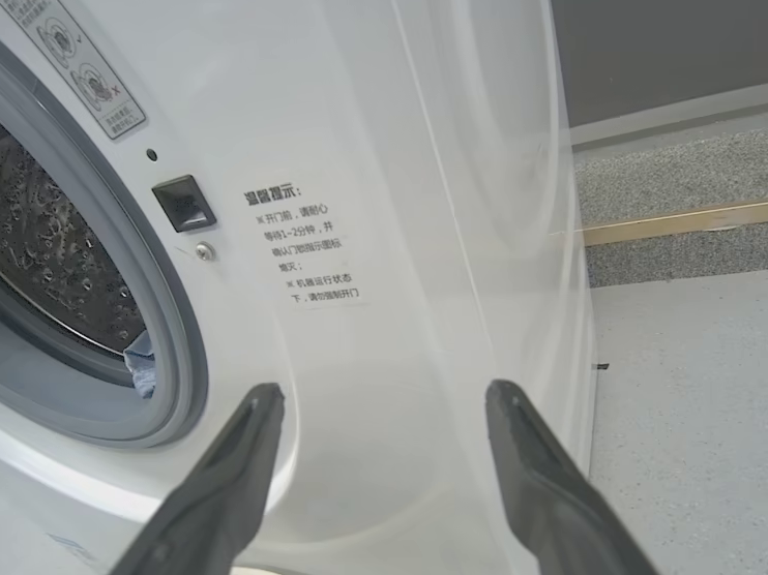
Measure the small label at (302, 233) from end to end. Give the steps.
Real size ~ 4.9 cm
Opposite edges: (285, 182), (326, 305)
Size in the image = sqrt((326 - 285)**2 + (305 - 182)**2) = 130 px
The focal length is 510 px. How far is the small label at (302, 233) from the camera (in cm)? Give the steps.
Distance = focal length * real size / size in the image = 510 * 4.9 / 130 = 19.2 cm
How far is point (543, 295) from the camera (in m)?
0.374
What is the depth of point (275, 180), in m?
0.170
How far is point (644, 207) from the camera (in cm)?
78.6
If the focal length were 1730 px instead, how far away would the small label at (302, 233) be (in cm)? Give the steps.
Distance = focal length * real size / size in the image = 1730 * 4.9 / 130 = 65.2 cm
